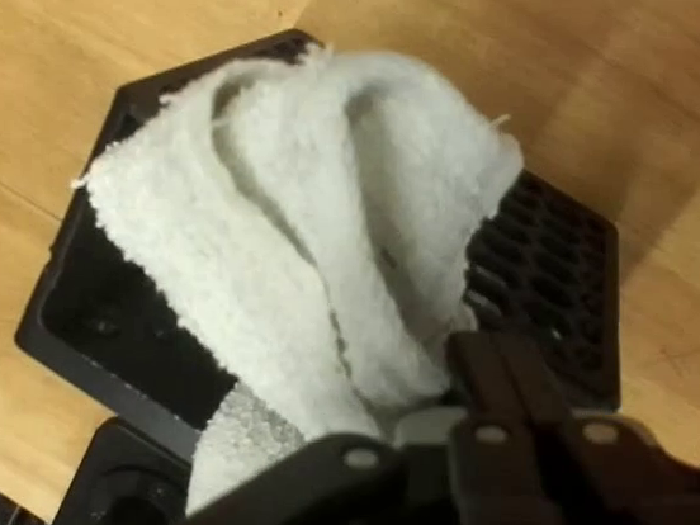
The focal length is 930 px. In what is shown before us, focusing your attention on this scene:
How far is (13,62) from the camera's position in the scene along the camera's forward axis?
1.196 ft

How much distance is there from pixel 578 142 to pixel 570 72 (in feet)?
0.078

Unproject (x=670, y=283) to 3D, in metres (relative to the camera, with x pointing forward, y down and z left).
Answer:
(0.327, 0.007, -0.111)

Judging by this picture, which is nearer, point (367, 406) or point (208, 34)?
point (367, 406)

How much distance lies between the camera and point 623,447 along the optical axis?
4.96 inches

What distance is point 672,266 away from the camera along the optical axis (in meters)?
0.325

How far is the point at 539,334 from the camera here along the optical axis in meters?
0.216

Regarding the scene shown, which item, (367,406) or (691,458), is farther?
(691,458)

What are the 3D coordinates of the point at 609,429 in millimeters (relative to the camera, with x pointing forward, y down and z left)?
(130, 23, -36)

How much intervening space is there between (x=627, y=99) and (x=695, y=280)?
0.222 ft

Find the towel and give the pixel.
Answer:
(280, 237)

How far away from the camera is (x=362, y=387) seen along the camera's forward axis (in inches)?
6.01

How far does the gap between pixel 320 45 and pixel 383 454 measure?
0.231 metres

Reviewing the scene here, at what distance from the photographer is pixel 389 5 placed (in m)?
0.319

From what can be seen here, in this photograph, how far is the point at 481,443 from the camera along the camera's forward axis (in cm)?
12.5

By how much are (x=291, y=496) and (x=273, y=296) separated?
4.9 cm

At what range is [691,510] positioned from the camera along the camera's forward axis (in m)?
0.103
